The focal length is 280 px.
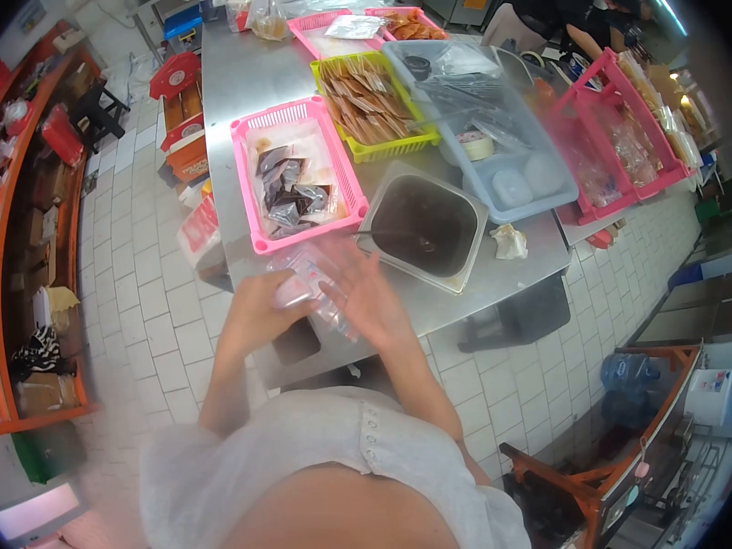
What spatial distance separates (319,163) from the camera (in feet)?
1.686

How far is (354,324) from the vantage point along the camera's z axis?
346 millimetres

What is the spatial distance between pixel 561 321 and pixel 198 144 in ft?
4.404

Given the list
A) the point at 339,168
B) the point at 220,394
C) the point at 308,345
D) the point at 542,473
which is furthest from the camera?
the point at 542,473

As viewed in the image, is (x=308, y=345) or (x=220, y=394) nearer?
(x=220, y=394)

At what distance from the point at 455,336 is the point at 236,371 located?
1.178 m

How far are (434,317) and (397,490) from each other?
1.114 feet

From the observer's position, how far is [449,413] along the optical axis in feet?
1.165

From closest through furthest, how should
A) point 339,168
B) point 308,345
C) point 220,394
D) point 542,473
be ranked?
point 220,394 < point 308,345 < point 339,168 < point 542,473

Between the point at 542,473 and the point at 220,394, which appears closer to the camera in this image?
the point at 220,394

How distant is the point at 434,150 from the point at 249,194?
38.6cm

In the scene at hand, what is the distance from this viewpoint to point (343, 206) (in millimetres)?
493

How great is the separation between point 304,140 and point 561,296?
979 mm

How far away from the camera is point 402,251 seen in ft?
1.621

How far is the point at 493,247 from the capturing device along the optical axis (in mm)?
521

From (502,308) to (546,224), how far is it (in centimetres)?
45.8

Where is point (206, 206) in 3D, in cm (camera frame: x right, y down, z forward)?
(-43.0, -18.9, 66.5)

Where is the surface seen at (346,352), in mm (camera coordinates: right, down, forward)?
(-33, 132, 465)

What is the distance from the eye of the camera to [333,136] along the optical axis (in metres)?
0.495

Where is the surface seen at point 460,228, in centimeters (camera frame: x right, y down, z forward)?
(16.1, -7.8, 45.9)

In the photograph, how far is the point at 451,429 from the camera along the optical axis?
34.9 cm

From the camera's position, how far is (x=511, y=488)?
1.073 metres
